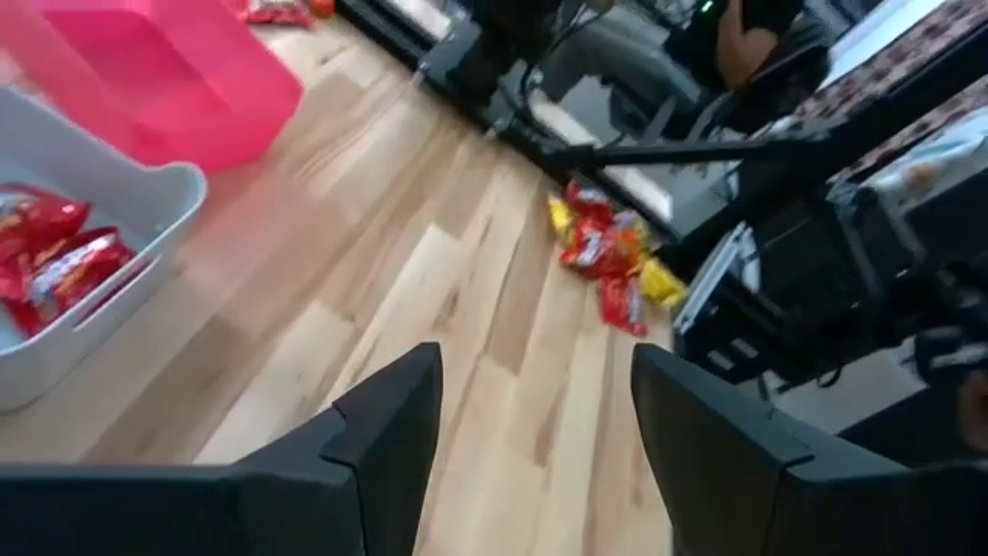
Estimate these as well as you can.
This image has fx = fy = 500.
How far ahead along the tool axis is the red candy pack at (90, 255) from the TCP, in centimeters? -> 15.1 cm
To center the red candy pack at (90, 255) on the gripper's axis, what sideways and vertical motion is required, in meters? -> Left: 0.224 m / down: 0.020 m
